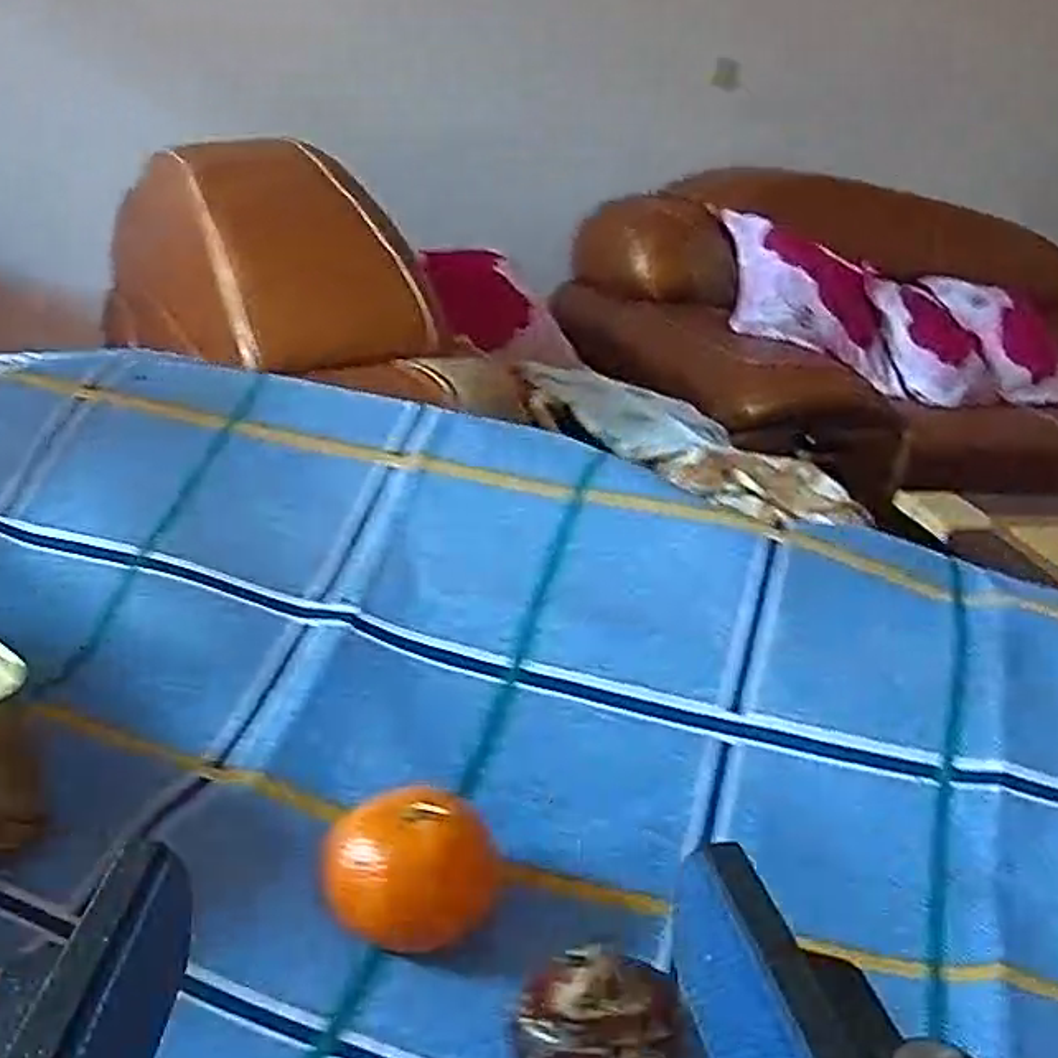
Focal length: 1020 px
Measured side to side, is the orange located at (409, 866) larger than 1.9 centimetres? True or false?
true
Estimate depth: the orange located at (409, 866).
9.8 inches
